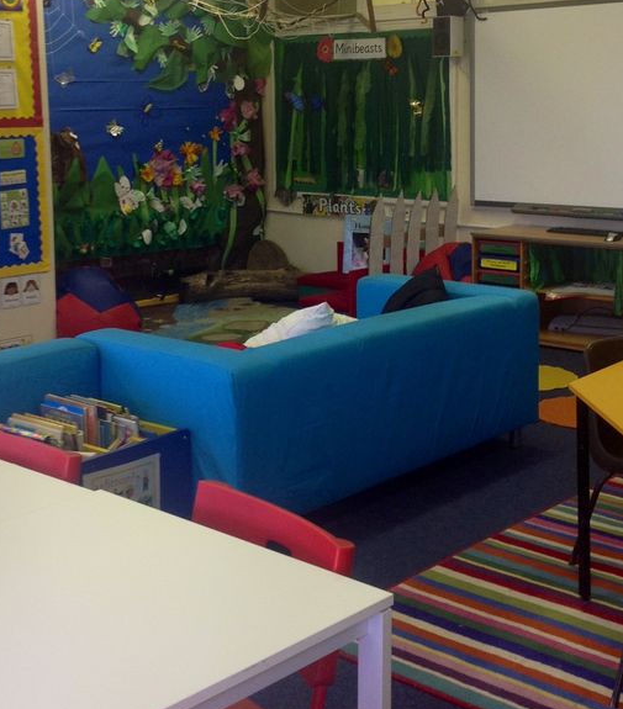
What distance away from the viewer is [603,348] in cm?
397

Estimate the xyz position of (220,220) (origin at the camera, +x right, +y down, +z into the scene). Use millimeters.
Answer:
(-682, -1005, 8682)

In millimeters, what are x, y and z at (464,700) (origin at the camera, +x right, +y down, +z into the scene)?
(404, 916, 3119)

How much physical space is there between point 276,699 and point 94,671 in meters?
1.63

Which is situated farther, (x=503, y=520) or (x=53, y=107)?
(x=53, y=107)

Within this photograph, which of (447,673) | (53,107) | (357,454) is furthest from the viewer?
(53,107)

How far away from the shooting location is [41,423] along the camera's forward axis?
372cm

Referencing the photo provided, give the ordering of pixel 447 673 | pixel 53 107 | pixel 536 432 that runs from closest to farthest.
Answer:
pixel 447 673, pixel 536 432, pixel 53 107

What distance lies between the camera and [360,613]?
1.81m

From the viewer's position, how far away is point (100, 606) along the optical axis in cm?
184

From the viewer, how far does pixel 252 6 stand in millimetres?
8140

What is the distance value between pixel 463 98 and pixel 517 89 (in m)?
0.44

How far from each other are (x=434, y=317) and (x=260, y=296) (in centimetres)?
390

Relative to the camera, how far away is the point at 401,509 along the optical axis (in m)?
4.53

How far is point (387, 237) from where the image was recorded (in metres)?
8.24

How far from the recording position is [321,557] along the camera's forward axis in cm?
210

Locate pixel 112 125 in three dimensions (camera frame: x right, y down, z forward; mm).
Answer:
(-1328, -1535, 7740)

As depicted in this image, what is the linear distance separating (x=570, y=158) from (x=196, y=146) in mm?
2654

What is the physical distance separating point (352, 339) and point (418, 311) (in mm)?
515

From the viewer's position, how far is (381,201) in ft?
25.1

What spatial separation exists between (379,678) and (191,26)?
684 centimetres

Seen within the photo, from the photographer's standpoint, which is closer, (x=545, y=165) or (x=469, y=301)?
(x=469, y=301)

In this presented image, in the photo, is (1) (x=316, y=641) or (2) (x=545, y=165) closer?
(1) (x=316, y=641)
